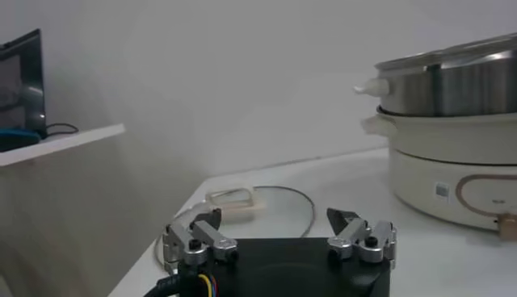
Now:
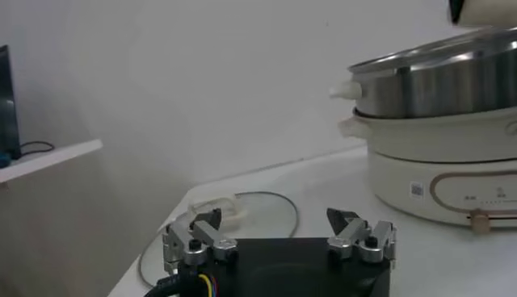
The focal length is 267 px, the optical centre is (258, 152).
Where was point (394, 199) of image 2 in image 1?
[416, 200]
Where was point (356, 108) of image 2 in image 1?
[380, 106]
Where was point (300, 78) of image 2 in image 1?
[322, 76]
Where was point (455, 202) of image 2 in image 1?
[482, 205]
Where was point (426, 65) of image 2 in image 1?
[458, 63]
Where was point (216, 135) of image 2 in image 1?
[234, 128]
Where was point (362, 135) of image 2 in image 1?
[385, 133]
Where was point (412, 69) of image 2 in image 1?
[443, 66]
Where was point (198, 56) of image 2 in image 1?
[221, 49]
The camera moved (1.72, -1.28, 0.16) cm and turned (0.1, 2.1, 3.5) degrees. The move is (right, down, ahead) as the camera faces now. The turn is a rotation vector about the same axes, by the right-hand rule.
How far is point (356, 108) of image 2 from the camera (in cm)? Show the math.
Match in image 1: (380, 106)
Lens distortion: small
With the camera's turn undone = (380, 106) rotated by (-0.1, -2.1, -3.5) degrees = (365, 100)
Parallax in x = 365 - 356 = 9 px, too small to triangulate
Estimated depth ≈ 42.1 cm
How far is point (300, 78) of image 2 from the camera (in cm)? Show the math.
Match in image 1: (322, 76)
Lens distortion: small
With the camera's turn undone = (322, 76) rotated by (-0.1, -2.1, -3.5) degrees = (307, 74)
Parallax in x = 307 - 300 = 7 px, too small to triangulate
Estimated depth ≈ 67.4 cm
